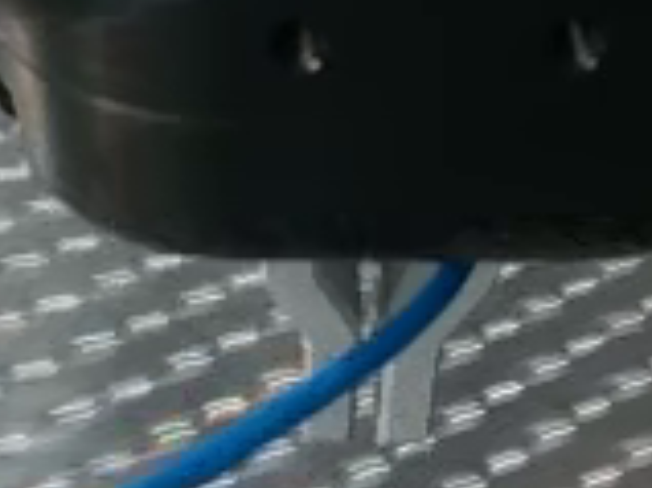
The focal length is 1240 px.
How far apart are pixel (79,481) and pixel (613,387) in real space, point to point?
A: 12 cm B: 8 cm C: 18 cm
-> A
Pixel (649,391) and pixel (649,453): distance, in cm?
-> 2 cm.
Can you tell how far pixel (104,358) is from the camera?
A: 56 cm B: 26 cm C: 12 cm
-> B
